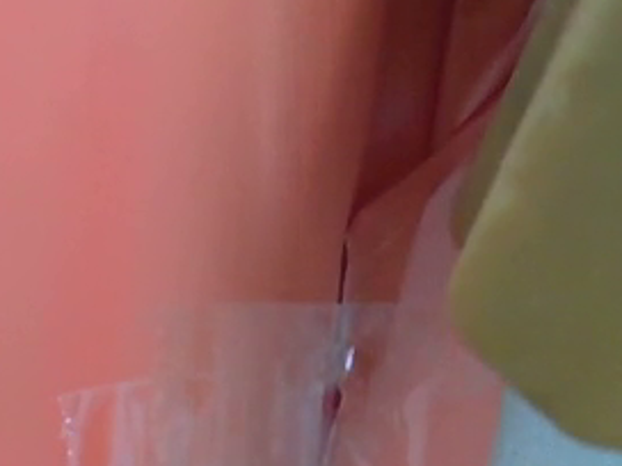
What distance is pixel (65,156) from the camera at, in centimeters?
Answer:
9.3 cm.
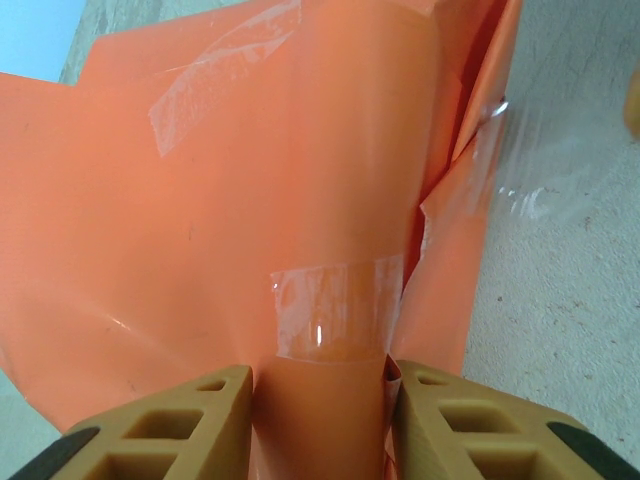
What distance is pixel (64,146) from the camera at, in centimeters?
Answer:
14.7 cm.
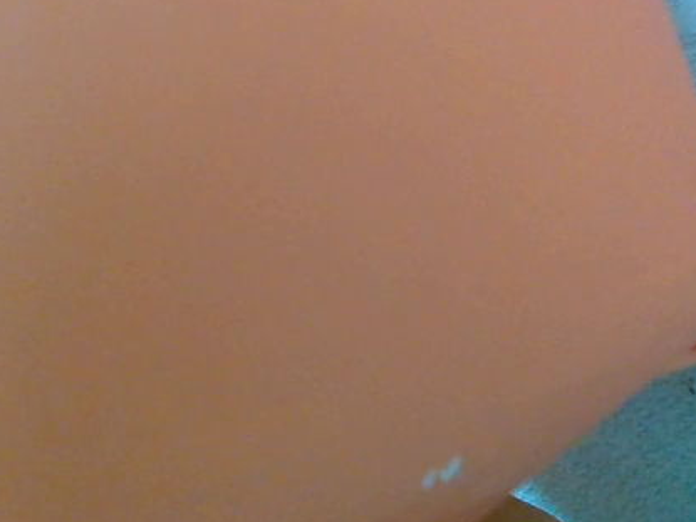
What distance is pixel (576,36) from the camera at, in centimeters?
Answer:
6.1 cm.
